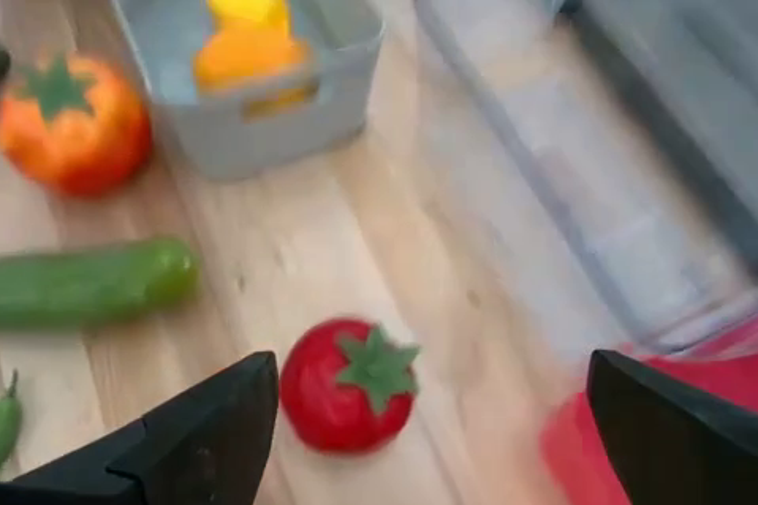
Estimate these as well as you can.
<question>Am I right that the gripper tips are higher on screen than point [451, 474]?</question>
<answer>Yes.</answer>
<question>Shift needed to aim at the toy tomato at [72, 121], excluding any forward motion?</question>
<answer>0.182 m left / 0.042 m up.</answer>
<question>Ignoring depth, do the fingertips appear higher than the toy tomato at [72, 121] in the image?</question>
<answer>No.</answer>
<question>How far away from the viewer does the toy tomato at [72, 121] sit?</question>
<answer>About 0.281 m.</answer>
